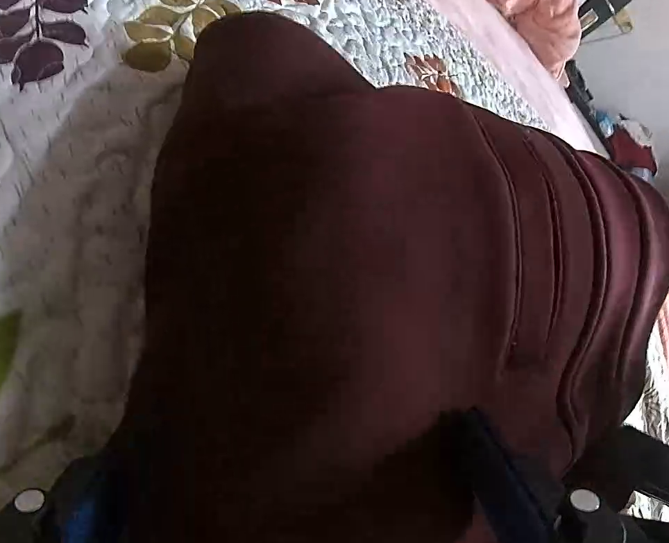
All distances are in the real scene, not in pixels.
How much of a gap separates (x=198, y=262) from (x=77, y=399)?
0.170 ft

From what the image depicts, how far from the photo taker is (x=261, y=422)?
0.085 meters

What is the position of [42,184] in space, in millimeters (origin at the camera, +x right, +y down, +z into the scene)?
(-91, -29, 110)

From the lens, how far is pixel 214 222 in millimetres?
102

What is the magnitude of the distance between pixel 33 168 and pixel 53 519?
106mm

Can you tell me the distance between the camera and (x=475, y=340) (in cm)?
11.0

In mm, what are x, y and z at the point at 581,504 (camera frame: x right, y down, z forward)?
(50, 45, 65)

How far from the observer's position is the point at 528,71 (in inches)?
33.36

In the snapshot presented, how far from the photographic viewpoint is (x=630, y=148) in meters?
1.885

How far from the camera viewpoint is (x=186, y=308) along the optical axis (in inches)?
3.87

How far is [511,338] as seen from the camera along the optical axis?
0.116 metres

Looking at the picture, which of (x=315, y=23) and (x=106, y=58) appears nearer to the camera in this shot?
(x=106, y=58)

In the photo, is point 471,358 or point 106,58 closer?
point 471,358

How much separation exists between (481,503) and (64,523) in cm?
9.1

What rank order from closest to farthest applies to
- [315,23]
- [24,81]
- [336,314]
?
[336,314], [24,81], [315,23]

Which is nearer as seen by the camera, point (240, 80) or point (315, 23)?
point (240, 80)

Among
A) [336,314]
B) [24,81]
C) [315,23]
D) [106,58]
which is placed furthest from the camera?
[315,23]

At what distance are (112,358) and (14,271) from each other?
0.039m

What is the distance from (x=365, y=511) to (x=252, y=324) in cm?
5.0

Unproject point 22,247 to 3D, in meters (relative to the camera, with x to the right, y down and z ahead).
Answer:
(-0.090, -0.009, 0.100)

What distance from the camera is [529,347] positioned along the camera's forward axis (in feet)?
0.395

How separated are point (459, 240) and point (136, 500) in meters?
0.104

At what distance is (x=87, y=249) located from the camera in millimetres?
114
